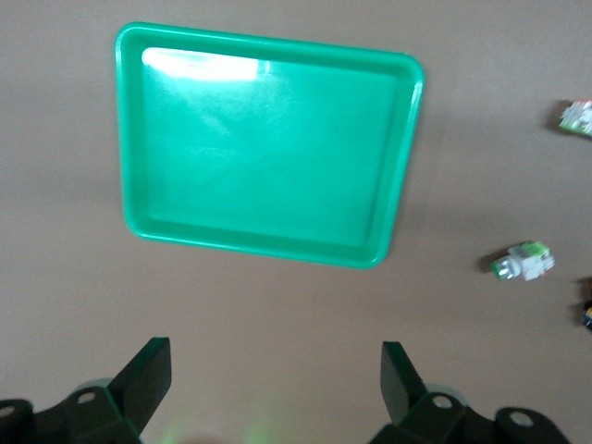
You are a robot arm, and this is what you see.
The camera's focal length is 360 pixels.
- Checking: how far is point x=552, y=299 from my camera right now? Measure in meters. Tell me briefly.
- The distance from the camera to point x=552, y=299 is 0.485 m.
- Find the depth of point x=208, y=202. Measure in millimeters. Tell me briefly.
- Along the camera's viewing axis, point x=208, y=202 is 464 mm out.
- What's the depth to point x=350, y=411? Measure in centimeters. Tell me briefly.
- Point x=350, y=411 sits 57.7 cm from the camera.
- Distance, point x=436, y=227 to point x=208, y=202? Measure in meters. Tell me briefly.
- The real-world distance between point x=436, y=227 and point x=208, y=202 is approximately 0.294 m.
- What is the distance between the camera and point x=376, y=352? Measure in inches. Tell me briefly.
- The depth of point x=376, y=352 is 21.0 in.
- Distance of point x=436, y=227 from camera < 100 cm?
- Yes.
